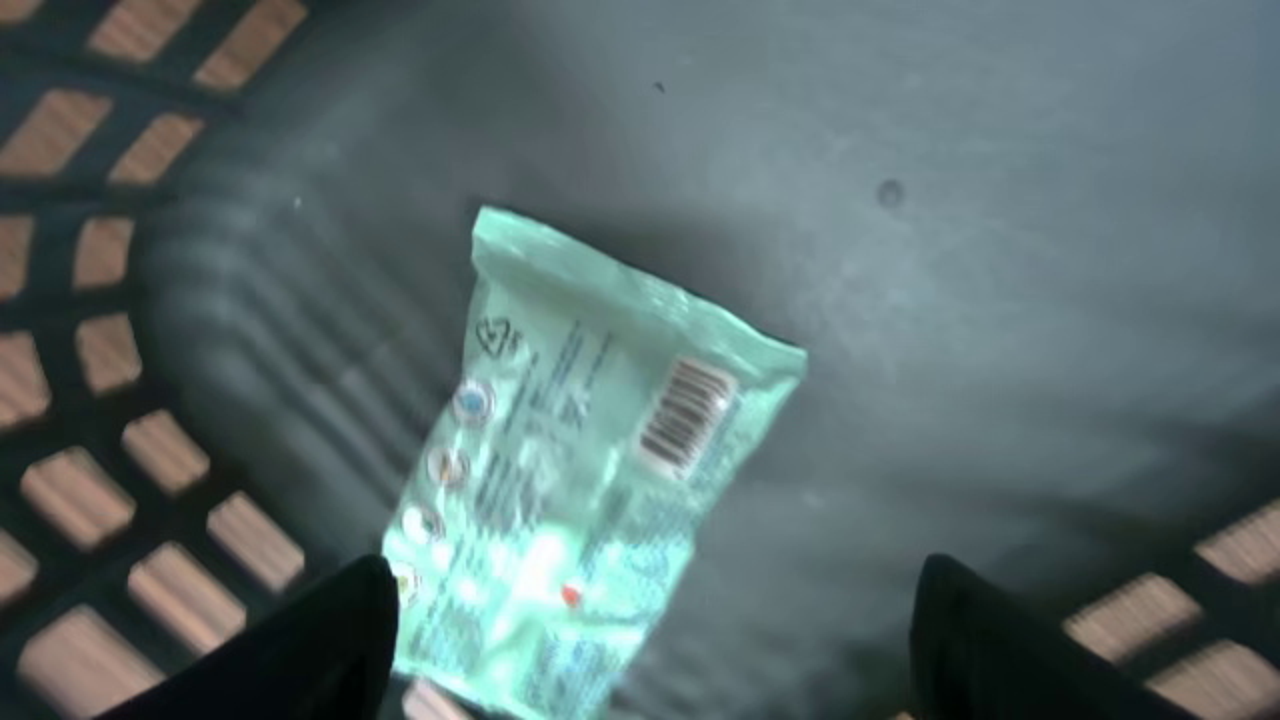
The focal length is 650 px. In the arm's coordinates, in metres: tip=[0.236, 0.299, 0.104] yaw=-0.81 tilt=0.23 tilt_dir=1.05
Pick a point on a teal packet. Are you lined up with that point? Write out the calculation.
Teal packet: at (603, 427)
Spot straight below the gripper: (656, 437)
Error right in the image: about -0.013 m
Error up in the image: about 0.002 m
Image right, in the arm's axes = (cos(yaw), sin(yaw)) = (cos(-0.81), sin(-0.81)) = (0.689, -0.724)
Image up, in the arm's axes = (-sin(yaw), cos(yaw)) = (0.724, 0.689)
Move = error right * image right + error up * image up = -0.013 * (0.689, -0.724) + 0.002 * (0.724, 0.689) = (-0.008, 0.011) m
New position = tip + move = (0.236, 0.299) + (-0.008, 0.011) = (0.228, 0.310) m
Length of the move = sqrt((-0.008)^2 + 0.011^2) = 0.014 m
Lined up (within 0.02 m)? 0.014 < 0.02, so yes
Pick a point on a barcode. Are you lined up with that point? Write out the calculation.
Barcode: at (701, 391)
Spot straight below the gripper: (656, 437)
Error right in the image: about 0.010 m
Error up in the image: about 0.011 m
Image right, in the arm's axes = (cos(yaw), sin(yaw)) = (cos(-0.81), sin(-0.81)) = (0.689, -0.724)
Image up, in the arm's axes = (-sin(yaw), cos(yaw)) = (0.724, 0.689)
Move = error right * image right + error up * image up = 0.010 * (0.689, -0.724) + 0.011 * (0.724, 0.689) = (0.015, 0.000) m
New position = tip + move = (0.236, 0.299) + (0.015, 0.000) = (0.251, 0.299) m
Length of the move = sqrt(0.015^2 + 0.000^2) = 0.015 m
Lined up (within 0.02 m)? 0.015 < 0.02, so yes
